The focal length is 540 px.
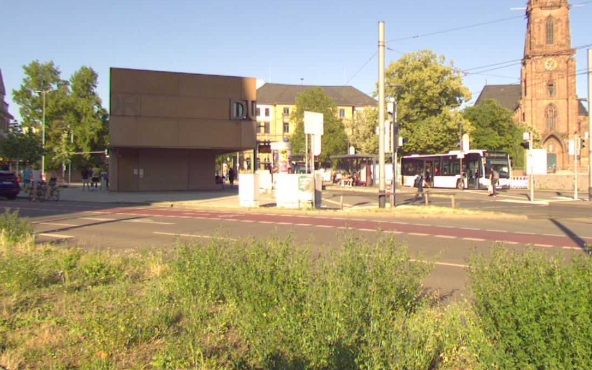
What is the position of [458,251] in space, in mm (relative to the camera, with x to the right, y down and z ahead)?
(3076, 1216, 10115)

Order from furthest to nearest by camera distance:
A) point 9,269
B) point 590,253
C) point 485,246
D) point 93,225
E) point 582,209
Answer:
point 582,209 → point 93,225 → point 485,246 → point 590,253 → point 9,269

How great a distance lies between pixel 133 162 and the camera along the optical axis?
3804 centimetres

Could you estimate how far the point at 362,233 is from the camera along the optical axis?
13028mm

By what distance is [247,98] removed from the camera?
120ft

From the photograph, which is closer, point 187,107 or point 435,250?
point 435,250

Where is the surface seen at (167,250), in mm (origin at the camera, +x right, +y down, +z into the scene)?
(-2461, 1220, 10896)

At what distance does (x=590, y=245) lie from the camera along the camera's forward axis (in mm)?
10643

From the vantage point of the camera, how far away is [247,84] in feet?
120

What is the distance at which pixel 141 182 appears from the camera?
125 ft

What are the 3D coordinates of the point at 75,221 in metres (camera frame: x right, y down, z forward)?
(-7.00, 1.09, 18.18)

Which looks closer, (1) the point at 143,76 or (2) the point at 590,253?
(2) the point at 590,253

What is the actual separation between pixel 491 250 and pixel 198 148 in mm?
27589

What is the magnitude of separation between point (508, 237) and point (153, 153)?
30.2 m

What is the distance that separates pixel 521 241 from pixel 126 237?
9036 mm

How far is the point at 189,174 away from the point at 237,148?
503cm

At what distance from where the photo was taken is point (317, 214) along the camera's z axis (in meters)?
18.0

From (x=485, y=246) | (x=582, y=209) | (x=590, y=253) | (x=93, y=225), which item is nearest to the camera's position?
(x=590, y=253)

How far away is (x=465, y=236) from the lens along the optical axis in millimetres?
12439

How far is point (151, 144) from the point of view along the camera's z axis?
3478 centimetres

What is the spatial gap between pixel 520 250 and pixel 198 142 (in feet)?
91.4

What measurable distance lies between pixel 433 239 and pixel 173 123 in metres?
26.2
